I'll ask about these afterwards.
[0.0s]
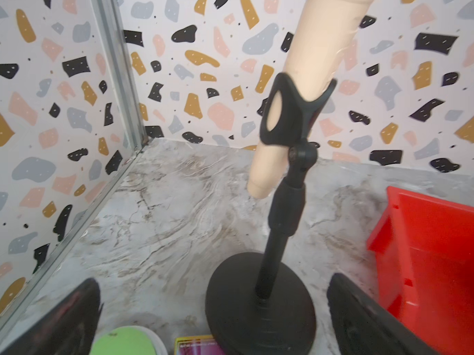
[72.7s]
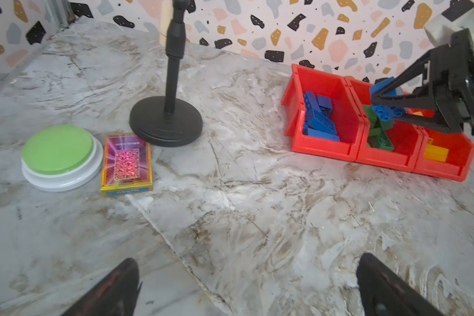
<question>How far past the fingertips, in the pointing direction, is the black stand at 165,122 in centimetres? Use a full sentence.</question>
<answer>The along-axis distance from the fingertips to the black stand at 165,122 works out to 26.1 centimeters.</answer>
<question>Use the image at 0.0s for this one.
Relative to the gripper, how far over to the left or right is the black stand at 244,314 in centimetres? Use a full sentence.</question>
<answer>To line the gripper up with the black stand at 244,314, it needs to move 3.2 centimeters right.</answer>
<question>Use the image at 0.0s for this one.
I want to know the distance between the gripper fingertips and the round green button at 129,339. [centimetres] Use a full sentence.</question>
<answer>From the end effector fingertips to the round green button at 129,339 it is 17.2 centimeters.</answer>
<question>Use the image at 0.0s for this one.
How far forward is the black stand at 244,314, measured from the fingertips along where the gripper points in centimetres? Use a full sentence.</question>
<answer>In the gripper's forward direction, the gap from the tips to the black stand at 244,314 measures 7.6 centimeters.</answer>
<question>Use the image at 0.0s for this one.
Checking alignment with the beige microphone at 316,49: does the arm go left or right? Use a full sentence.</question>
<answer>The beige microphone at 316,49 lies to the gripper's right.</answer>
